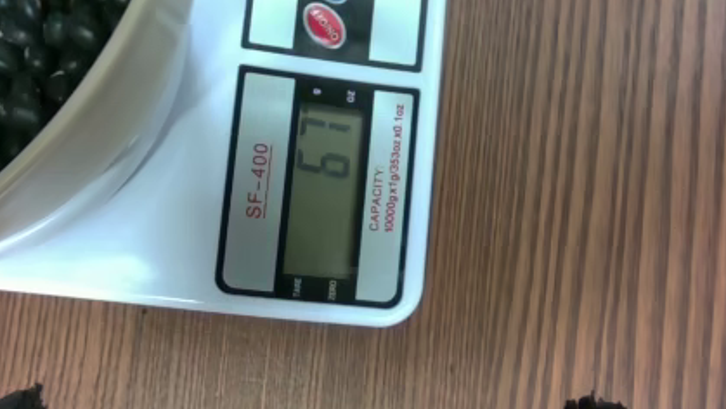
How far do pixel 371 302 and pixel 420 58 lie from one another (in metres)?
0.076

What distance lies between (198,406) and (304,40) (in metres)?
0.120

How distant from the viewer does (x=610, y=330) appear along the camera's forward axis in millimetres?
187

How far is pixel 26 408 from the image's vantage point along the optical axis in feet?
0.277

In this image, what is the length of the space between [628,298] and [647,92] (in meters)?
0.069

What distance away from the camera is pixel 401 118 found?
0.173 m

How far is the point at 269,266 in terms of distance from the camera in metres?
0.162

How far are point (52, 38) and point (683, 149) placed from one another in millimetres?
194

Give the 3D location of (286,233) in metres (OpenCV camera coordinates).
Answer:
(-0.023, 0.008, 0.164)

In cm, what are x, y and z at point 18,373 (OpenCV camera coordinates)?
(-11.2, 5.5, 17.3)

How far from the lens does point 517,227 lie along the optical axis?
0.188m

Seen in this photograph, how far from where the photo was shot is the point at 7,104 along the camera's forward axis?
0.130m

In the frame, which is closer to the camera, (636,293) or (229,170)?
(229,170)

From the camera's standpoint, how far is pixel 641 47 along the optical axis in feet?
0.645

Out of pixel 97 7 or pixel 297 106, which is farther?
pixel 297 106

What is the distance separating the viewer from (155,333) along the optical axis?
6.96 inches

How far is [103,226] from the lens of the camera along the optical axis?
15.7 cm

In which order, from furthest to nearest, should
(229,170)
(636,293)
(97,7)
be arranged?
(636,293), (229,170), (97,7)

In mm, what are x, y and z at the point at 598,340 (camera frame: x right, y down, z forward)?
(76, 44, 186)

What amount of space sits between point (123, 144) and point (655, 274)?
16.8 centimetres

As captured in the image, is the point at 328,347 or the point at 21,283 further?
the point at 328,347

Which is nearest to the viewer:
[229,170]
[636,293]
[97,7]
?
[97,7]
